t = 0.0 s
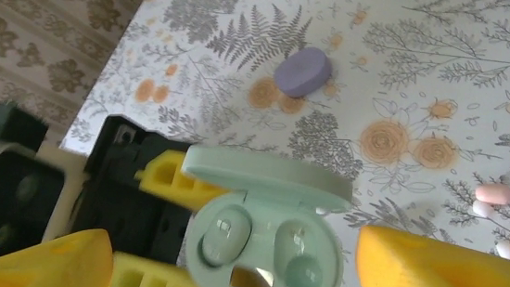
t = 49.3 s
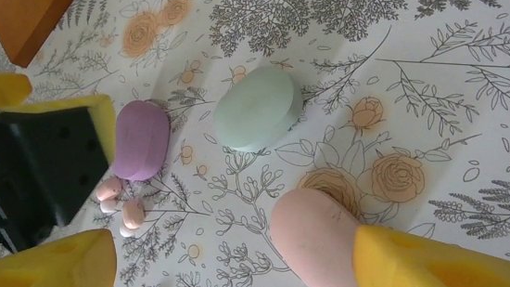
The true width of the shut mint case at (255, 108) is 2.3 inches.
